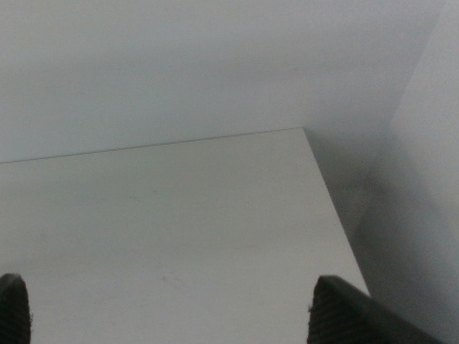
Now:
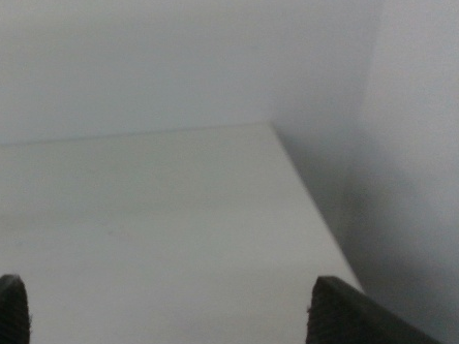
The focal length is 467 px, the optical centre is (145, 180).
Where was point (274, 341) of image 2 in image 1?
out of view
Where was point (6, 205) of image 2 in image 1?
[70, 241]
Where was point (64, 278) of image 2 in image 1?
[138, 333]
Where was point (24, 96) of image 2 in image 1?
[71, 119]
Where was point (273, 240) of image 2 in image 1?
hidden
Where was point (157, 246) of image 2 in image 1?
[216, 295]
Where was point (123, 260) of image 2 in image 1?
[187, 313]
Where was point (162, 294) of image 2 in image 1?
out of view
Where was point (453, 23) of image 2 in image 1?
out of view
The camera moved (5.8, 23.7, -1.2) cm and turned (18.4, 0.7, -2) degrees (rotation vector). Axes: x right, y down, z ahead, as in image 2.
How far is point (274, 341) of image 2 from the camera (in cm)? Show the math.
Match in image 1: out of view, so can't triangulate
Estimated depth ≈ 38.8 cm
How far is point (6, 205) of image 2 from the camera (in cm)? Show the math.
Match in image 1: (70, 241)
Lens distortion: small
With the camera's turn undone = (70, 241) rotated by (-18.4, -0.7, 2) degrees = (51, 403)
Parallax in y = 403 - 205 = 198 px
Pixels from centre = 403 - 180 = 223 px
Depth = (focal length * move down - pixels from centre * move ahead) / parallax = (467 * 23.7 - 223 * (-1.2)) / 198 = (11067.9 - (-267.6)) / 198 = 11335.5 / 198 = 57.2 cm
